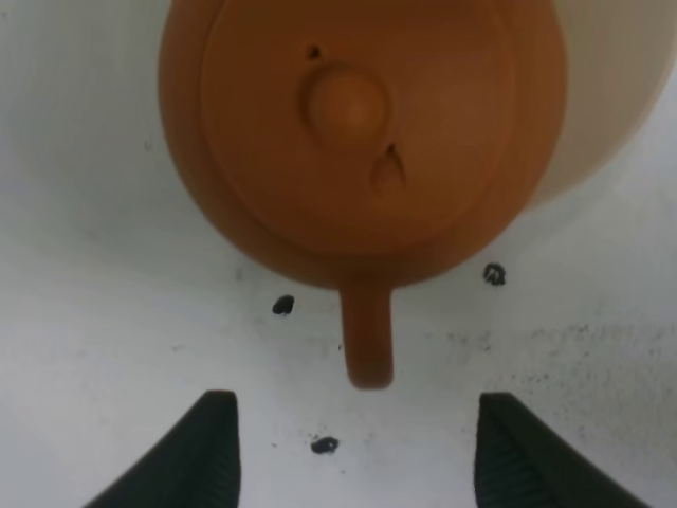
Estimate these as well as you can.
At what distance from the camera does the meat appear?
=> I don't see any meat in this image.
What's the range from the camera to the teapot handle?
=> approx. 0.142 meters
